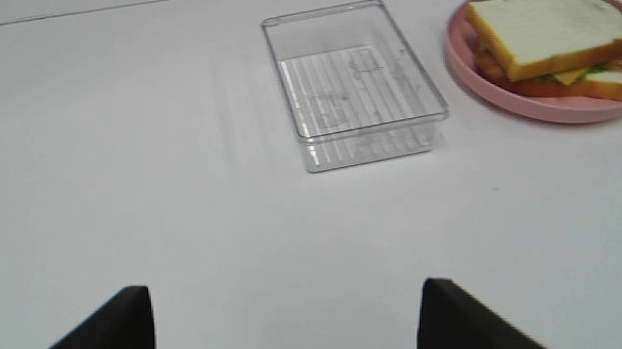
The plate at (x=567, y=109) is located 17 inches from the end effector's fingertips.
